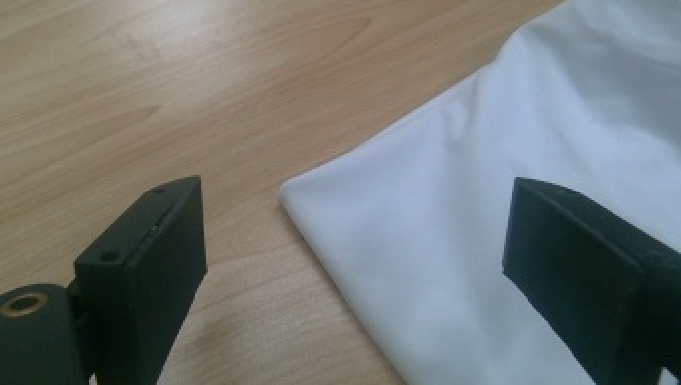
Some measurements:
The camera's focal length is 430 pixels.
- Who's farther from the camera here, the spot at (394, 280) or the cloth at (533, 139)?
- the cloth at (533, 139)
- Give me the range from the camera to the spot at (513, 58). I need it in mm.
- about 182 mm
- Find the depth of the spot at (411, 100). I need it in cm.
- about 16.8 cm
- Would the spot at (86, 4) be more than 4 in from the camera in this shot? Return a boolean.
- true
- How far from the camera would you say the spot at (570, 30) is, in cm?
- about 18.7 cm
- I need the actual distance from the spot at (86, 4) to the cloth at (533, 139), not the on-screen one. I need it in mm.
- about 191 mm
